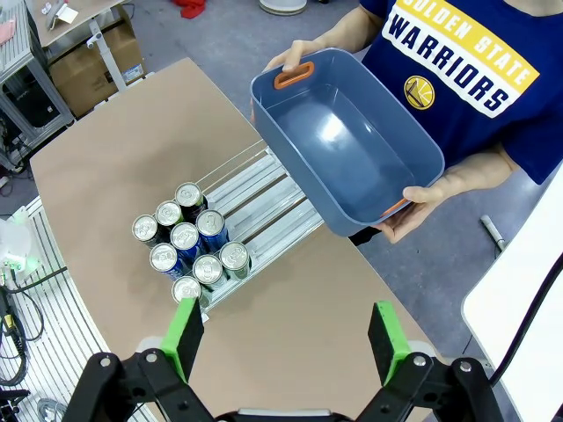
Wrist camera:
Query: Along the viewing direction, how far away is the point at (299, 265)?
Result: 68.9 cm.
Query: Between the point at (283, 404) and the point at (34, 64), which is at greater depth?
Result: The point at (34, 64).
Query: Can you tell me which is farther away, the point at (517, 38) or the point at (280, 98)?
Result: The point at (280, 98).
